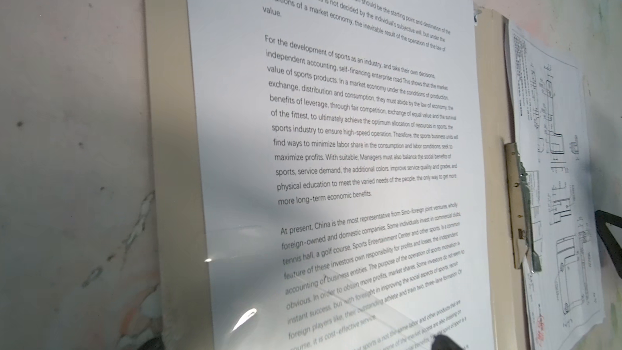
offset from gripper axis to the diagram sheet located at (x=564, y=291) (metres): 0.307 right; 0.143 down
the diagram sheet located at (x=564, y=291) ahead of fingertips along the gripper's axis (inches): 6.3
